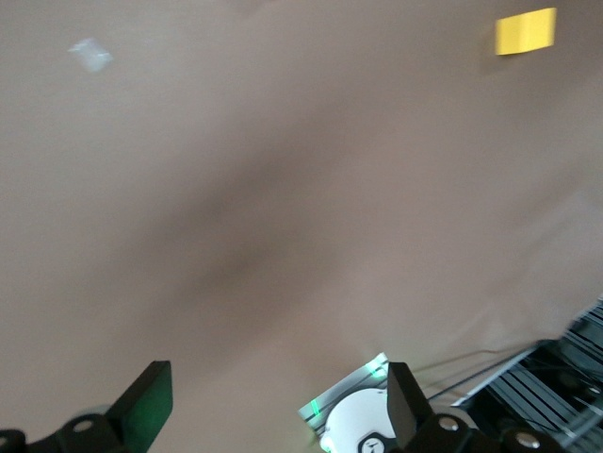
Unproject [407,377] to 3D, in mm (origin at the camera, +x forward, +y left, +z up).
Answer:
(132, -37, -54)

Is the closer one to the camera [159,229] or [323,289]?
[159,229]

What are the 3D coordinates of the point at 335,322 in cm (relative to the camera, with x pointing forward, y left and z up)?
(64.0, -5.5, -16.0)

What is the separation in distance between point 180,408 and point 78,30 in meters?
0.56

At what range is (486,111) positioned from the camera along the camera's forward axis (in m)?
0.59

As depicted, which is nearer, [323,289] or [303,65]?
[303,65]

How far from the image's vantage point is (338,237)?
23.04 inches

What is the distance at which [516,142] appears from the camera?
0.63m

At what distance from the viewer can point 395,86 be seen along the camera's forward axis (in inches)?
20.85

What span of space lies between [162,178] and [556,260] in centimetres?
78.3

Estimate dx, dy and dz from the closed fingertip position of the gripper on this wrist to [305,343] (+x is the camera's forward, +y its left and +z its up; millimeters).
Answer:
(471, -13, -133)

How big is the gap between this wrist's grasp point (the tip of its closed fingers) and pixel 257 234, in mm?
387

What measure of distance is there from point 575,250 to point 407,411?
84.7cm

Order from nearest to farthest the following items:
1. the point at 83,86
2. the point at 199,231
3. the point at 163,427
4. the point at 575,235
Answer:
the point at 83,86 < the point at 199,231 < the point at 163,427 < the point at 575,235

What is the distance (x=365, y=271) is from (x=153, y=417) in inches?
20.31

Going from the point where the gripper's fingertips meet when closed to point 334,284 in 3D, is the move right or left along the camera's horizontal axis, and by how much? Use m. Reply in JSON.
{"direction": "right", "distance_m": 0.060}

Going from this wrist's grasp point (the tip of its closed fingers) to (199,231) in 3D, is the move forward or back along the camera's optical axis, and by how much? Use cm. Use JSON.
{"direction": "forward", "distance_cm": 35.0}

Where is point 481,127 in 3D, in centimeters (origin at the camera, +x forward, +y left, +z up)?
(59.8, -29.2, 16.9)

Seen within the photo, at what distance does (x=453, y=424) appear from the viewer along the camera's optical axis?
0.336ft

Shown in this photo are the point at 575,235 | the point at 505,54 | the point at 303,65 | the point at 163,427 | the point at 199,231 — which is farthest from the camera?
the point at 575,235

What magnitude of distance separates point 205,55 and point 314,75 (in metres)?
0.14

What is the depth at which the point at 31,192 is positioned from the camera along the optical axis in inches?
17.20

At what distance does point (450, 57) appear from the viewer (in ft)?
1.77

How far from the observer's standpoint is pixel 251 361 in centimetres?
61.5

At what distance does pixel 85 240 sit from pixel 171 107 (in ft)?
0.68

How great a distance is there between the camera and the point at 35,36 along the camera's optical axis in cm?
39.0
